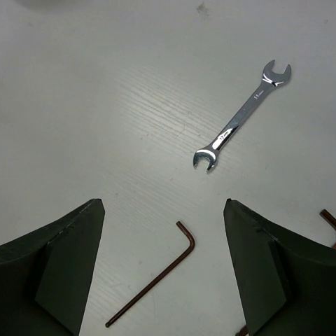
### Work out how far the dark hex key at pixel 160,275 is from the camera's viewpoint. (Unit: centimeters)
Maybe 27.6 cm.

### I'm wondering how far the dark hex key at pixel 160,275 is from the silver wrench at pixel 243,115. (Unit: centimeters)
roughly 18.7 cm

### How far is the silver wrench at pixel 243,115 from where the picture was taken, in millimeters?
It's about 297 mm away.

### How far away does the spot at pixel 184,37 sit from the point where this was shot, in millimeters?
Approximately 329 mm.

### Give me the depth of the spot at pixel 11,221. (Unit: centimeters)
I'd say 31.5 cm.

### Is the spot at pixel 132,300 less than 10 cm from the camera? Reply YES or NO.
NO

